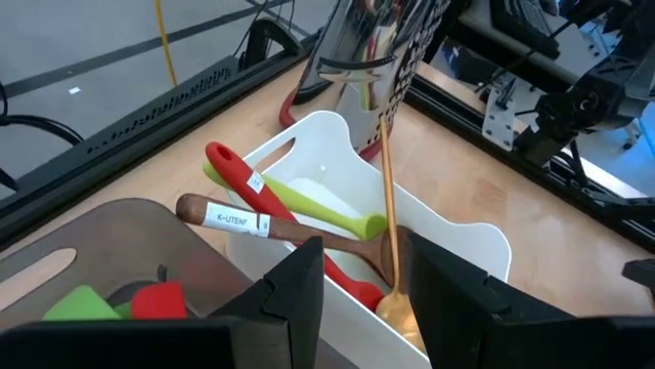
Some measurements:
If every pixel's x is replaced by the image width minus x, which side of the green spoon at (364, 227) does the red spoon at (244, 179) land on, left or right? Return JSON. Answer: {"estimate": "right"}
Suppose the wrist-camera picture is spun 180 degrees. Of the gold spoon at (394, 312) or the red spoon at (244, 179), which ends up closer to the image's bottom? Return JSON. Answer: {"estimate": "the red spoon"}
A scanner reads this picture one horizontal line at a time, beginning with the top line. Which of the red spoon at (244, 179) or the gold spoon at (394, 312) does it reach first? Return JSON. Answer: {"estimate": "the red spoon"}
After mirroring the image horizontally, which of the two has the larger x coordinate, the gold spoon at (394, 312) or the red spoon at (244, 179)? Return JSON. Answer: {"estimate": "the red spoon"}
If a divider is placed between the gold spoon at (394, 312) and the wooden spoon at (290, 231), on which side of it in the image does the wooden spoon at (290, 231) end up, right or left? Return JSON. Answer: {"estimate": "left"}
